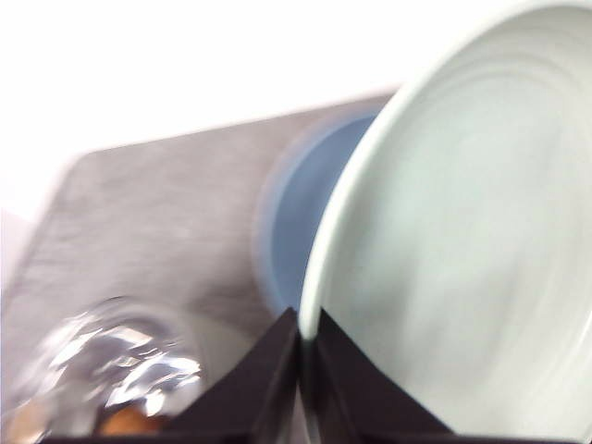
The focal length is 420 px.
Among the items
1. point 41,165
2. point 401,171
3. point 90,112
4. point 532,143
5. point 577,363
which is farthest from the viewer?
point 41,165

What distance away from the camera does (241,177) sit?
0.61m

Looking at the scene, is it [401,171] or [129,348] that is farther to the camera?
[129,348]

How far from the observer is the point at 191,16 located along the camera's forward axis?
1.738ft

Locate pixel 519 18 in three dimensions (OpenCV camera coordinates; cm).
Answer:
(6.3, -6.0, 12.3)

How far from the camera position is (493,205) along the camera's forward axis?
0.17 m

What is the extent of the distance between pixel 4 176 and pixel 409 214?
111.8 centimetres

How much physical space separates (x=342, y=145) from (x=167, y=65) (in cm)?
41.0

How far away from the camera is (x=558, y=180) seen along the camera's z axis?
0.572ft

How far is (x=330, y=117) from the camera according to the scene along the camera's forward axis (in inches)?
22.67

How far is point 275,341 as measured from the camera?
10.1 cm

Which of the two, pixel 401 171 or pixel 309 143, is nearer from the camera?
pixel 401 171

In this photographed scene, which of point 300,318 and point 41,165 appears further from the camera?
point 41,165

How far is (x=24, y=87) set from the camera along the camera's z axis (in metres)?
0.74

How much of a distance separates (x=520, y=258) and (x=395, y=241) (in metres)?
0.07

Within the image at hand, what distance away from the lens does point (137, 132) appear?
786 millimetres

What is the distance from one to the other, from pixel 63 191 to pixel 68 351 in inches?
21.58

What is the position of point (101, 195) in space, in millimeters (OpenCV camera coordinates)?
(-373, -46, 773)

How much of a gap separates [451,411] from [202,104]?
61.3cm

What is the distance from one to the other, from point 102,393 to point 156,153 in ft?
1.57

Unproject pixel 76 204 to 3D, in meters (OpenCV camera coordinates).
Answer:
(-0.433, -0.030, 0.800)

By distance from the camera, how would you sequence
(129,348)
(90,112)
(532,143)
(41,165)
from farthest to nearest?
(41,165), (90,112), (129,348), (532,143)

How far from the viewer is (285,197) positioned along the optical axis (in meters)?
0.30
